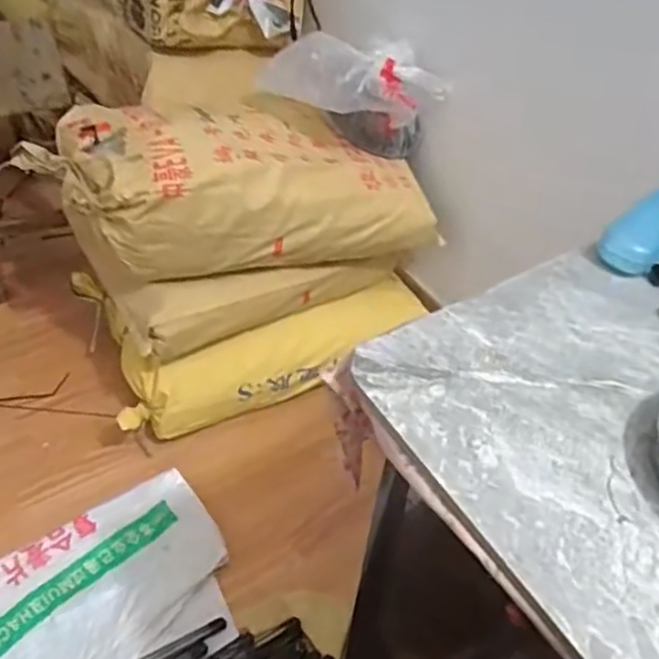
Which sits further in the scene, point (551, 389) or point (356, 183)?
point (356, 183)

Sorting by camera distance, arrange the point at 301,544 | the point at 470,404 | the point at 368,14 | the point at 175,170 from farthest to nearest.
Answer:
the point at 368,14 > the point at 301,544 > the point at 175,170 > the point at 470,404

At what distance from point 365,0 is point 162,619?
3.982ft

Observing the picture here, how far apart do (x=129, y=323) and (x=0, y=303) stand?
502 mm

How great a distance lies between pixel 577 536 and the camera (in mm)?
417

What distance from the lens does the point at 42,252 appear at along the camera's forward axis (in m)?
1.83

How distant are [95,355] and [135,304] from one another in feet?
0.95

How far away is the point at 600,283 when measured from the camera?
58.8cm

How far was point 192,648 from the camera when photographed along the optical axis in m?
1.07

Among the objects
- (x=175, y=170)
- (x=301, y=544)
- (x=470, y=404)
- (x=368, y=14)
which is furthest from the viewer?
(x=368, y=14)

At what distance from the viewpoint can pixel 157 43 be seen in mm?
1445

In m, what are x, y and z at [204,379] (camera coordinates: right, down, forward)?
(-0.242, 0.097, 1.307)

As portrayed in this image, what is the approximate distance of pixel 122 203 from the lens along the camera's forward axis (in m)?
1.06

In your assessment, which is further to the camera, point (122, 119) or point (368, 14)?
point (368, 14)

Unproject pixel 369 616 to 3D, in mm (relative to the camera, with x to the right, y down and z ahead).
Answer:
(60, 439, 1042)

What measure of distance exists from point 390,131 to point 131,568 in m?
0.93

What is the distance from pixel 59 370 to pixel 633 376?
50.84 inches

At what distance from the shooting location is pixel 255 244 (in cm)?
119.3

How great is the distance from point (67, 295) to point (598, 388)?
4.403 feet

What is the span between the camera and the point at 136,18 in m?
1.53

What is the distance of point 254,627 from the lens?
111.8 centimetres

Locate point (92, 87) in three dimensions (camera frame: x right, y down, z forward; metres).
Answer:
(-0.689, -0.705, 1.937)
